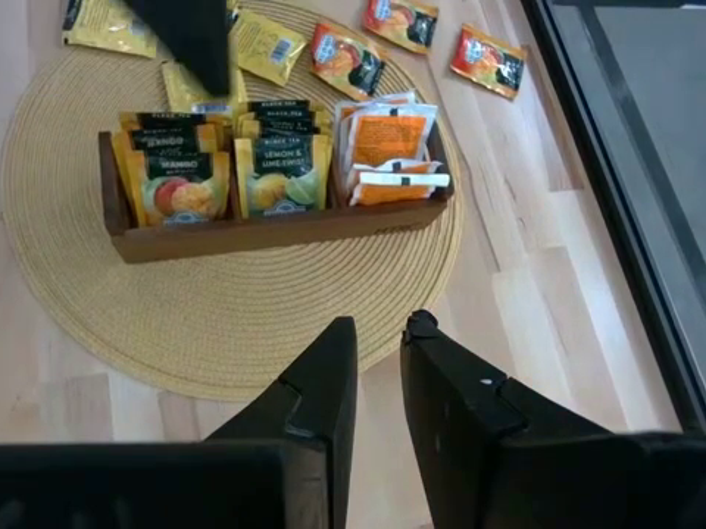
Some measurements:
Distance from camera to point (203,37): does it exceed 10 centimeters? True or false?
True
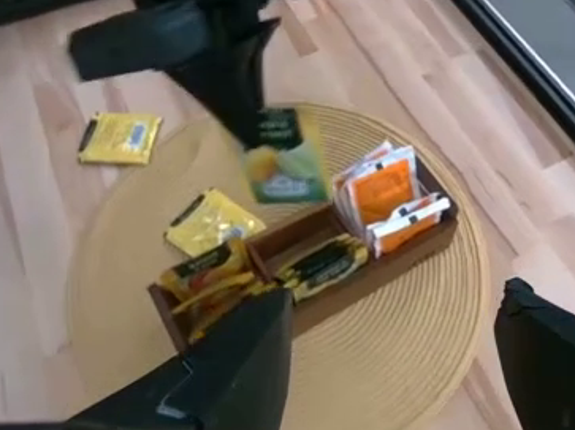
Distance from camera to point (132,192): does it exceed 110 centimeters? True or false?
False
